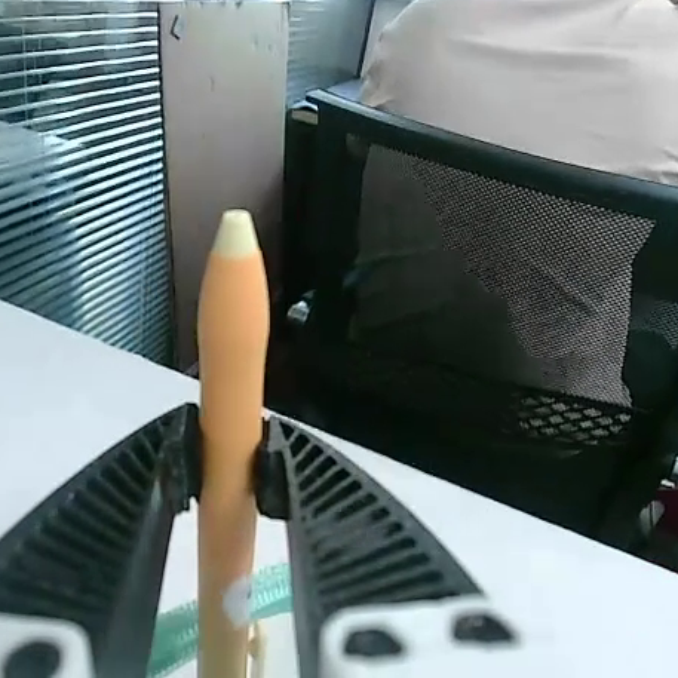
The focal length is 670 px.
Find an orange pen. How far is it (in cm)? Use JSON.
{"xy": [232, 307], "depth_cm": 12.3}
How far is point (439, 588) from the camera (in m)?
0.086
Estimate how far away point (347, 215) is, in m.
0.785
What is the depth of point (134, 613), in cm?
9.2
